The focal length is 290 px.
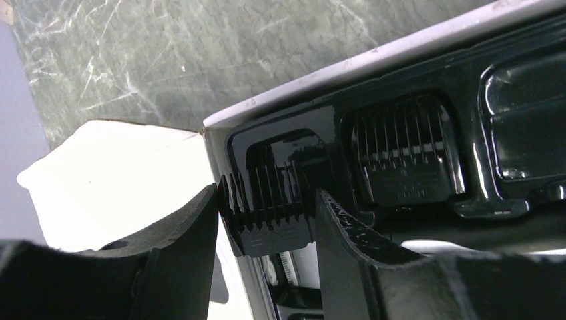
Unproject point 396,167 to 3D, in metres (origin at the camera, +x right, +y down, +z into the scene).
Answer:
(0.055, 0.003, 0.139)

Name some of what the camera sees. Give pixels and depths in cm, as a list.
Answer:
- comb (267,213): 14.2 cm
- tray (414,77): 12.2 cm

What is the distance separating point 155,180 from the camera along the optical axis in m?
0.286

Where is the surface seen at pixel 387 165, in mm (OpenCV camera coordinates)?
(52, 2, 141)

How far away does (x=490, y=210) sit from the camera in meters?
0.122

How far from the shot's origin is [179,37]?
0.822 ft

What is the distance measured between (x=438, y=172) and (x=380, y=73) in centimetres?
5.2

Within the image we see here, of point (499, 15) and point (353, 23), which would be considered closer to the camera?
point (499, 15)

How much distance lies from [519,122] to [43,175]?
35.9cm

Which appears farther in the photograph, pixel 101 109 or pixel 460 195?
pixel 101 109

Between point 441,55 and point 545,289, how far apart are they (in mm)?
107

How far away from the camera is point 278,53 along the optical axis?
0.210 metres

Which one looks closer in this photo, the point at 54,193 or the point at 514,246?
the point at 514,246

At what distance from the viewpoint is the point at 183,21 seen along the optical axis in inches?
9.69

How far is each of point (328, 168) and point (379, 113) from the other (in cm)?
3.8

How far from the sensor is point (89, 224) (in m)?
0.321

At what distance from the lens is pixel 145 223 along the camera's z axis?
30.7 cm

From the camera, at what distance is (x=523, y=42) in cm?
10.4
